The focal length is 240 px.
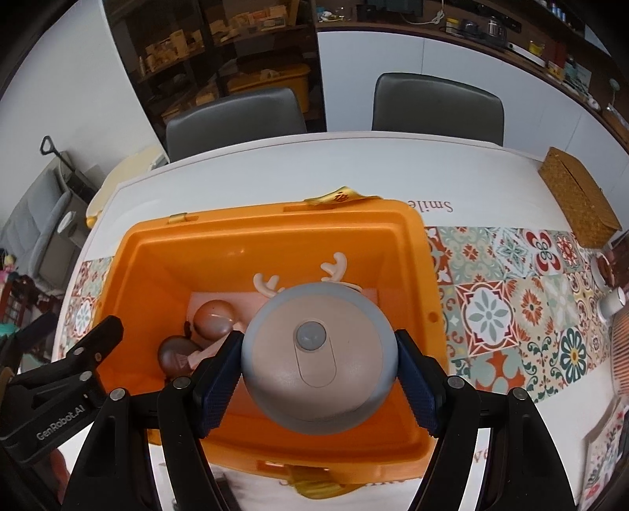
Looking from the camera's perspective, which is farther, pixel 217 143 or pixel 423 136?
pixel 217 143

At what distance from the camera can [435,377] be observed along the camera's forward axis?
7.4cm

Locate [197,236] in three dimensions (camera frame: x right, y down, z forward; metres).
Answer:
(-0.111, -0.031, 0.203)

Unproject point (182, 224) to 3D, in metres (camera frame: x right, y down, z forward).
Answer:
(-0.126, -0.043, 0.197)

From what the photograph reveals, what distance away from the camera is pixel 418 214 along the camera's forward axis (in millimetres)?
174

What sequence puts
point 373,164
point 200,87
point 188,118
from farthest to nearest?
point 200,87
point 188,118
point 373,164

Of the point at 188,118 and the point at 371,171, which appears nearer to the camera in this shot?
the point at 371,171

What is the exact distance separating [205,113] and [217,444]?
655mm

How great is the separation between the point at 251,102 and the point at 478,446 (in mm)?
757

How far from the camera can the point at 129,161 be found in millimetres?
1140

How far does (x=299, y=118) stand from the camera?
487mm

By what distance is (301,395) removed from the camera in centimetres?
8.4

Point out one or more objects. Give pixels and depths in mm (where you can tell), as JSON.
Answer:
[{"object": "orange plastic bin", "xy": [409, 252], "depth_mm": 165}, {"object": "wicker box", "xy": [578, 197]}, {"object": "pink oval case", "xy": [214, 318], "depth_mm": 262}, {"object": "dark brown oval case", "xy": [175, 358], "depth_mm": 227}]

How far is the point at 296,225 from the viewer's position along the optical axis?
19.4 centimetres

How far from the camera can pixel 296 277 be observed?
26.1 centimetres

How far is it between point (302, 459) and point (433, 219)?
36.4cm

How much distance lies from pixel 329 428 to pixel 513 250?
15.94 inches

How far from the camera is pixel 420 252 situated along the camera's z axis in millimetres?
158
